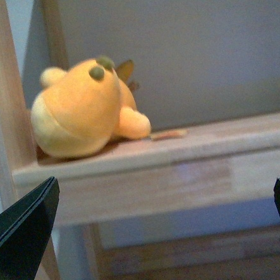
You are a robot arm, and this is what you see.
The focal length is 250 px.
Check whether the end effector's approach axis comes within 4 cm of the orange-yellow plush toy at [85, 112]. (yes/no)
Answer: no
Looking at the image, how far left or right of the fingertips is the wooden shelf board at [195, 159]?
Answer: 4.9 cm right
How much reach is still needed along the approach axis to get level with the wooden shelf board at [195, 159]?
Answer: 15.0 cm
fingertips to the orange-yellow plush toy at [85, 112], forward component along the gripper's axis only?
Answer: 17.4 cm
